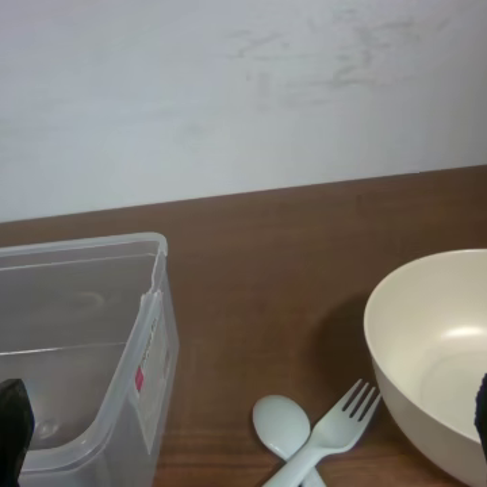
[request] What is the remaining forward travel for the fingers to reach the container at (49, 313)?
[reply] 23.4 centimetres
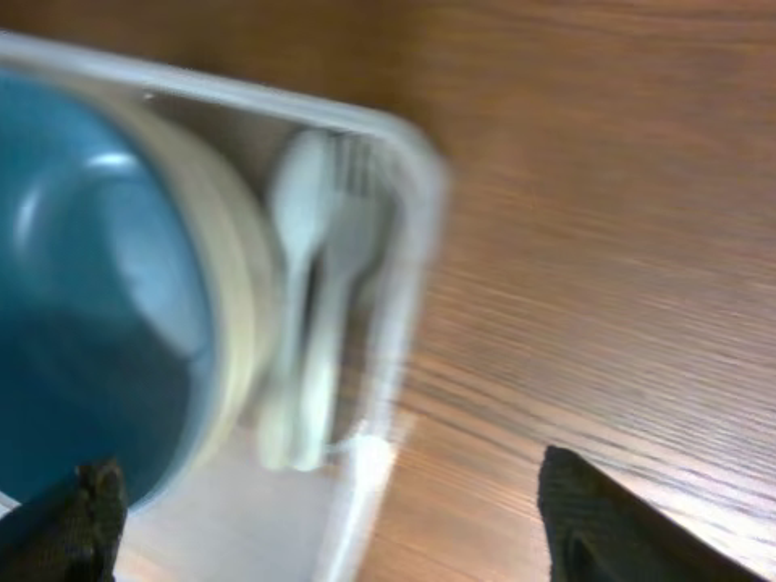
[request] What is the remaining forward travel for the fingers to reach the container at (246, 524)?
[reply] 14.3 centimetres
